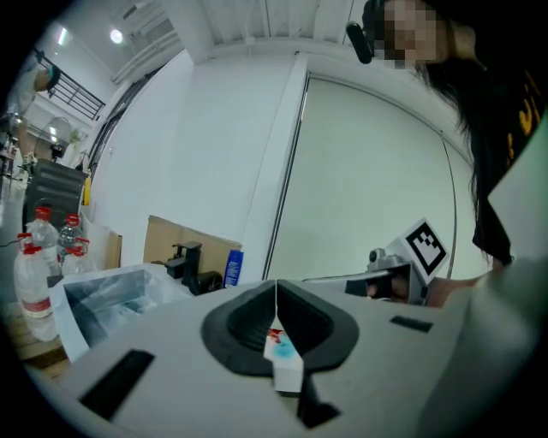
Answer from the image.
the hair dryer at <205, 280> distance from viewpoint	384mm
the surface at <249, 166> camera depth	554mm
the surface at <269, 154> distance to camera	543mm
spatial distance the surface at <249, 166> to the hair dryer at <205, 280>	491mm
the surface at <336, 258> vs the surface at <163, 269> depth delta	241mm
